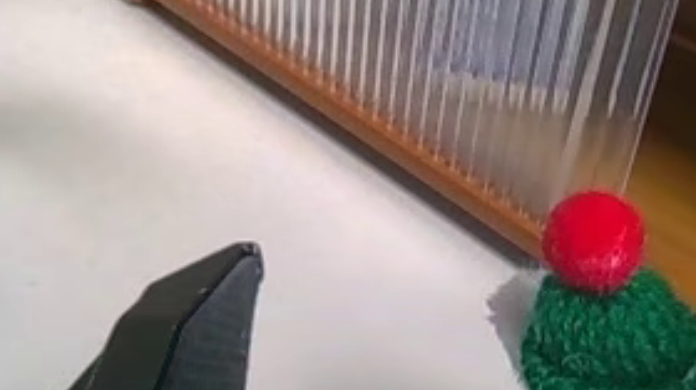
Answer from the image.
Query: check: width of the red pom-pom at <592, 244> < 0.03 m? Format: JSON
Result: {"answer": true}
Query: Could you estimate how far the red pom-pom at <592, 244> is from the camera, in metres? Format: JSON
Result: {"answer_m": 0.138}
